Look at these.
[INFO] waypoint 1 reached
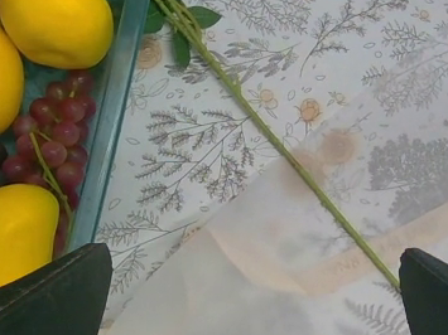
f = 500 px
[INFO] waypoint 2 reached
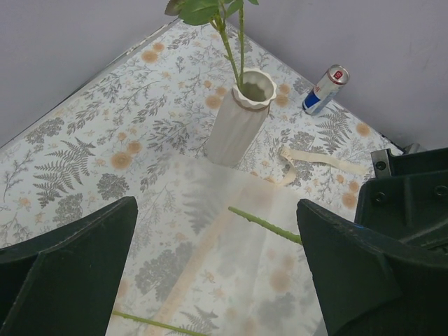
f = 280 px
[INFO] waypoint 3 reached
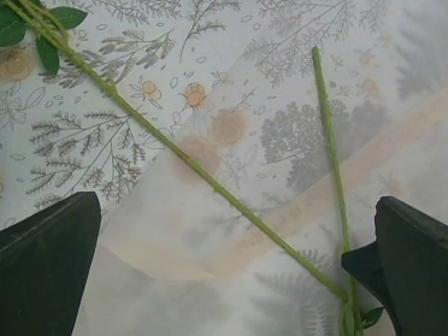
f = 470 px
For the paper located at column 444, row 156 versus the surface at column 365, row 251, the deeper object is the paper located at column 444, row 156.
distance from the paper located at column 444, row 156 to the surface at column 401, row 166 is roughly 4.8 cm
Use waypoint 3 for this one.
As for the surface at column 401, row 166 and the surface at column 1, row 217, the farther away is the surface at column 401, row 166.
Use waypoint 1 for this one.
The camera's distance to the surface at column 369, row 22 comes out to 43.7 cm.
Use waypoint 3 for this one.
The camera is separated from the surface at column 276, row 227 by 41.2 cm.
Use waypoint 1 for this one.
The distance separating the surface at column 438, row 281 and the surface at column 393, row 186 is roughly 31.8 cm.
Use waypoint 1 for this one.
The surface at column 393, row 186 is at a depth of 41.6 cm.
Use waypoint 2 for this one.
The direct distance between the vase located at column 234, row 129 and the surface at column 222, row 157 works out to 11.6 cm.
